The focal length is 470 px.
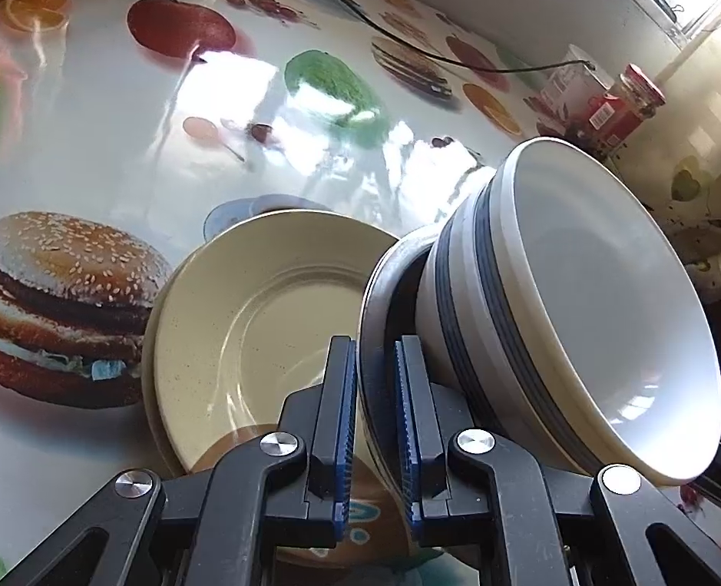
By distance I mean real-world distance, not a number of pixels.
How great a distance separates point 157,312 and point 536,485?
13.3cm

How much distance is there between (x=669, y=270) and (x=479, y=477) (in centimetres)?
12.9

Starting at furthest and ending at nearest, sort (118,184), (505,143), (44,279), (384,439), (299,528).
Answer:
1. (505,143)
2. (118,184)
3. (44,279)
4. (384,439)
5. (299,528)

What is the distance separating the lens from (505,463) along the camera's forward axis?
76mm

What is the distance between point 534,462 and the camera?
0.248ft

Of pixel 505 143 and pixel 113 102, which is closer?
pixel 113 102

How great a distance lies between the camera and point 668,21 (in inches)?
22.74

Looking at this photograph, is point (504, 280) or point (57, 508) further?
point (57, 508)

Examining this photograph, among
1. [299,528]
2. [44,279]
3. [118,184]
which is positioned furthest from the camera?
[118,184]

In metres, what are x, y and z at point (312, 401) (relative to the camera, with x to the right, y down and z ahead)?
(-0.010, 0.023, 0.100)

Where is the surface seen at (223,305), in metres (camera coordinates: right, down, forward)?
(-0.051, 0.005, 0.171)

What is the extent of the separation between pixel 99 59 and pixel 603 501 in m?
0.305

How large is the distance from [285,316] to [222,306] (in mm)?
28

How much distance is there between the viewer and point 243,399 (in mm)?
162

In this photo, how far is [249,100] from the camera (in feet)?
0.899

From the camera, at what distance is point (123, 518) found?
61mm

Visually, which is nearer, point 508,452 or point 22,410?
point 508,452

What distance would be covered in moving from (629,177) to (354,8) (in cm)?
51.2

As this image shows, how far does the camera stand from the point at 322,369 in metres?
0.186

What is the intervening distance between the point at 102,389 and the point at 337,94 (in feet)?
0.858

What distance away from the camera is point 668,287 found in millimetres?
152

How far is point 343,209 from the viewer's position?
0.884 feet

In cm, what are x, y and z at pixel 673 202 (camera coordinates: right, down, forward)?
(49.4, -12.8, 61.7)
